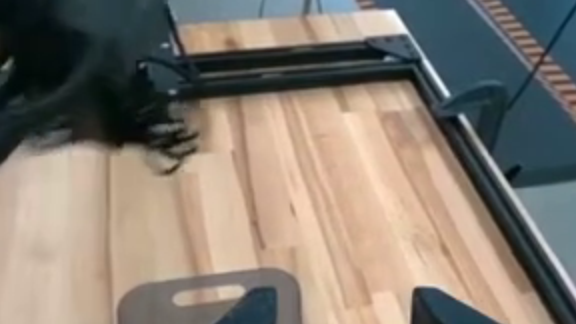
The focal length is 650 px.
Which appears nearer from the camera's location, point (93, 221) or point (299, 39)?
point (93, 221)

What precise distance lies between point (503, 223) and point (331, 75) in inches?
11.94

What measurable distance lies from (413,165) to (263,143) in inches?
6.85

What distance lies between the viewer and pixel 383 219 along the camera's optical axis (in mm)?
673

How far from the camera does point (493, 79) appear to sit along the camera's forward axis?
2450 mm

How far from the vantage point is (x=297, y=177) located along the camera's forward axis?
0.716 meters

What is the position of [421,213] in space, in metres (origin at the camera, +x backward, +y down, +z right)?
(-0.683, 0.055, 0.140)

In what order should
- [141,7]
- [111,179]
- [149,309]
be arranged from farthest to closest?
1. [111,179]
2. [149,309]
3. [141,7]

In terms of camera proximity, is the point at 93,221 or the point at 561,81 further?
the point at 561,81

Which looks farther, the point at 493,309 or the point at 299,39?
the point at 299,39

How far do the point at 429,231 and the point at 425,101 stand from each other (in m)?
0.227

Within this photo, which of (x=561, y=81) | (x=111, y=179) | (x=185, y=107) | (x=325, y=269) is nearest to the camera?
(x=325, y=269)

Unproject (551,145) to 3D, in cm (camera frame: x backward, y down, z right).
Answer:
(-216.9, -5.4, 87.9)

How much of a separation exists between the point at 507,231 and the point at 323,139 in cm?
23.4

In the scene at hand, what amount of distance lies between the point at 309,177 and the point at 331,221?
69 millimetres

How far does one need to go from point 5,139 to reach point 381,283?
37.7 centimetres

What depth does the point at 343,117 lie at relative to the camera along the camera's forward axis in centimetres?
80.2

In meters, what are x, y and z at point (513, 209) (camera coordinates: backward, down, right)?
(-0.679, 0.050, 0.236)

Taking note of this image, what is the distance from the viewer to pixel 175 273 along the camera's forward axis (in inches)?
23.93

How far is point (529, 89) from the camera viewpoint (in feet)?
7.934

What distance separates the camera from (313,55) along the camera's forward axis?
34.69 inches

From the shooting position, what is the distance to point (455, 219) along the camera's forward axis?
0.677 meters

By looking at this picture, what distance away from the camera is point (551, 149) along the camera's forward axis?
215.9cm
